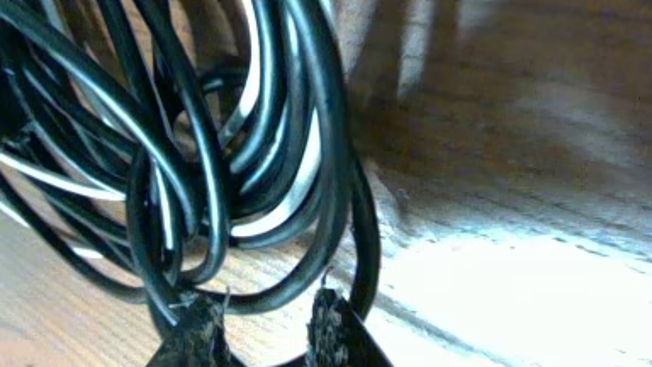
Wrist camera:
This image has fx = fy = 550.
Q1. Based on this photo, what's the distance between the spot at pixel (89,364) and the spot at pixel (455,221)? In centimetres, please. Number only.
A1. 17.3

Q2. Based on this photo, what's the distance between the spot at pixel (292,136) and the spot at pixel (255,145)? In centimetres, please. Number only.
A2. 0.9

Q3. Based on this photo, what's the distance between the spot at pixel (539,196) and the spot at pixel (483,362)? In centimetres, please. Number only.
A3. 3.9

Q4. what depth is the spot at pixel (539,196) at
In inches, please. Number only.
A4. 3.6

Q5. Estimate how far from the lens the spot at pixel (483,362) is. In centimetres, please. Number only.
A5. 11.3

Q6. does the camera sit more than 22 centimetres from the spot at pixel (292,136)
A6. nope

